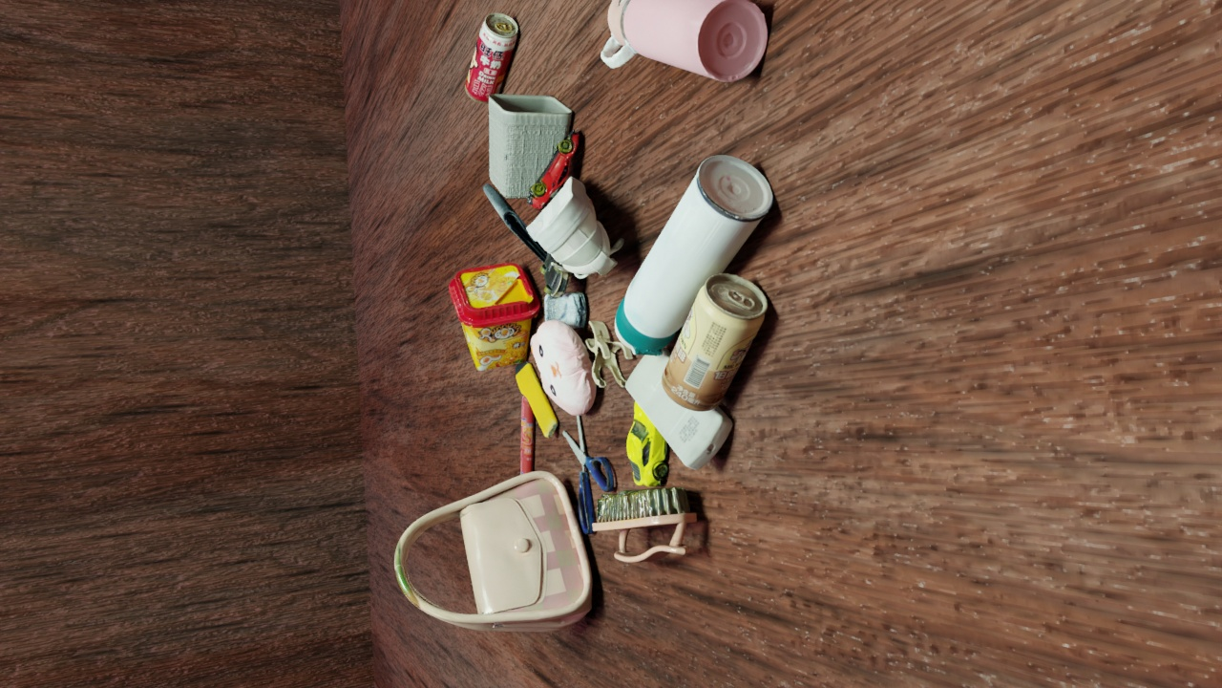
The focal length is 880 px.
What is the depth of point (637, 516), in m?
0.840
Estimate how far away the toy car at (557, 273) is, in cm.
108.6
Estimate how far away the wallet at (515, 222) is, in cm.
114.8
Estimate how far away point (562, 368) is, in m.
1.062
